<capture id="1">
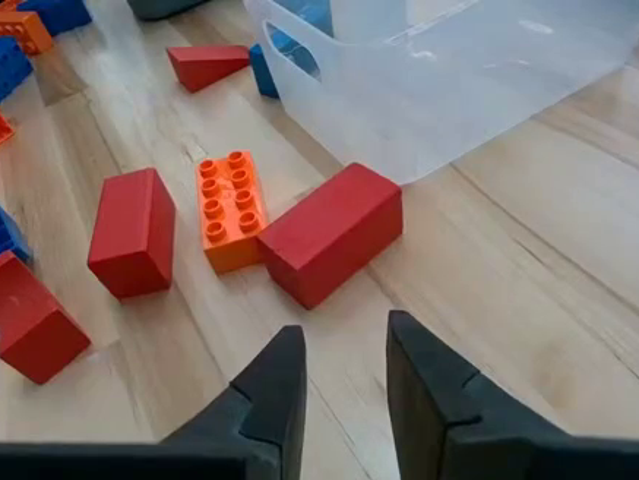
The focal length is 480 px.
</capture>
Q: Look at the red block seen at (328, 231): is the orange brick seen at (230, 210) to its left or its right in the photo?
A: Left
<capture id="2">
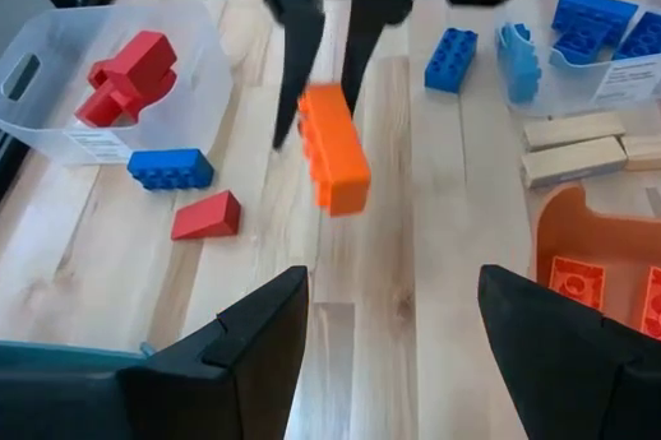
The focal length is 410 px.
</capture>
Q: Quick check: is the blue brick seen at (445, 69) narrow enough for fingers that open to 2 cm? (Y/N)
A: N
